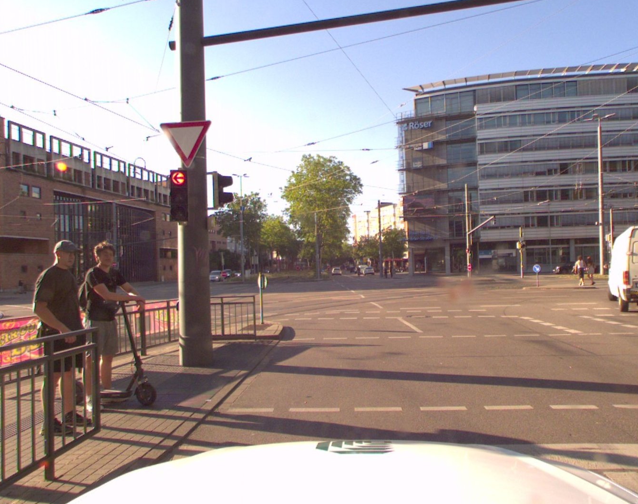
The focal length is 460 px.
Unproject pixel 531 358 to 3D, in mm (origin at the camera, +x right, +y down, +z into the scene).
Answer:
(3493, 1717, 7309)

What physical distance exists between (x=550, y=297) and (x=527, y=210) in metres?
42.1

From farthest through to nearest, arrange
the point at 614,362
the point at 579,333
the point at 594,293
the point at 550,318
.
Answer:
the point at 594,293 → the point at 550,318 → the point at 579,333 → the point at 614,362

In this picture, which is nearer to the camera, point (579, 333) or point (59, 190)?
point (579, 333)

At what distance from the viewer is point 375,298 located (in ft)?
74.7

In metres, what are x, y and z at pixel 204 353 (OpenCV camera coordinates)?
(-1.84, 1.63, 7.66)

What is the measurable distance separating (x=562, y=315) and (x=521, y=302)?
447 centimetres

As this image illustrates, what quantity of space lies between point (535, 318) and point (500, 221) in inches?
1928

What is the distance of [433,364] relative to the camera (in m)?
7.08

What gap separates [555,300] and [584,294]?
340cm

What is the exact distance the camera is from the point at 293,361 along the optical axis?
25.6 ft

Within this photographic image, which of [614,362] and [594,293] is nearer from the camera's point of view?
[614,362]

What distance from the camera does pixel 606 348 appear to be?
26.4 ft

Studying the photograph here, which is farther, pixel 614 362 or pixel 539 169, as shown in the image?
pixel 539 169

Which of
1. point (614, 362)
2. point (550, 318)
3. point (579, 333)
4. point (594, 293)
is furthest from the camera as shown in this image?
point (594, 293)

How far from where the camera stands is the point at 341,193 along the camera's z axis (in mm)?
67258

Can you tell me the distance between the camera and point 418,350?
8.28m

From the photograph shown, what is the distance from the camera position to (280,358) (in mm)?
8051

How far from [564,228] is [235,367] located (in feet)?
194

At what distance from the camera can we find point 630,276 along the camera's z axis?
12.5m

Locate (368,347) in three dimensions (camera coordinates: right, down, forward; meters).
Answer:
(0.97, 1.79, 8.67)

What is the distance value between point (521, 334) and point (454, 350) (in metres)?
2.64

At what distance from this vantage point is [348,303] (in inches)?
792
